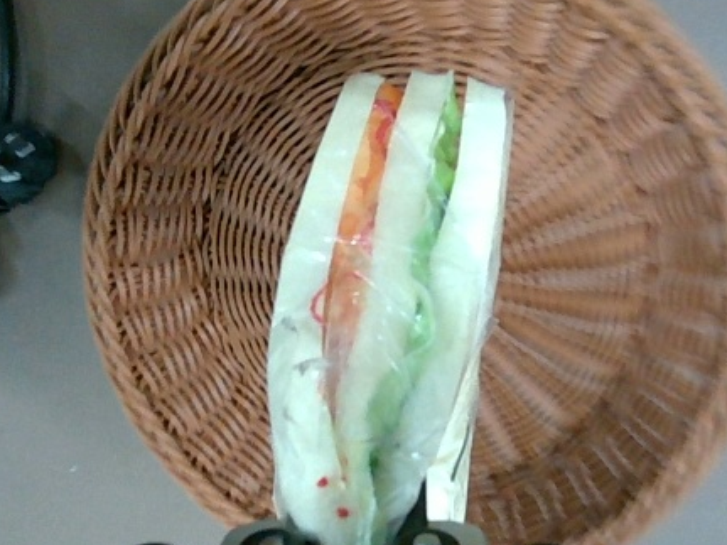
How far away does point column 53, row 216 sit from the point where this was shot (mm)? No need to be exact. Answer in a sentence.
The camera sees point column 53, row 216 at a depth of 368 mm.
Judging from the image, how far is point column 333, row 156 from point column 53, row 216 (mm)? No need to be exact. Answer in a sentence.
Taking depth into account, point column 333, row 156 and point column 53, row 216 are 266 mm apart.
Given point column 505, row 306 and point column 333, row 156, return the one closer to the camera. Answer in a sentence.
Between point column 333, row 156 and point column 505, row 306, the nearer to the camera turns out to be point column 333, row 156.
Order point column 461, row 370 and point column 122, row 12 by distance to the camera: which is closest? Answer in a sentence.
In the comparison between point column 461, row 370 and point column 122, row 12, the closer to the camera is point column 461, row 370.
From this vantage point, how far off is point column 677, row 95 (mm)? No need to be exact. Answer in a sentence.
The estimated depth of point column 677, row 95 from the camera is 229 mm.
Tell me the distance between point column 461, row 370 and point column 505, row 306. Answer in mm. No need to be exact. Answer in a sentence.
The actual distance between point column 461, row 370 and point column 505, row 306 is close to 184 mm.
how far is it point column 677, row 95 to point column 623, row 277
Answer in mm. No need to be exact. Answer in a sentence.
Measured in 3D, the distance from point column 677, row 95 to point column 623, row 277 is 91 mm.
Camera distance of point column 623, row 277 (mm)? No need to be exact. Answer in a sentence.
In this image, the depth of point column 623, row 277 is roughly 290 mm.
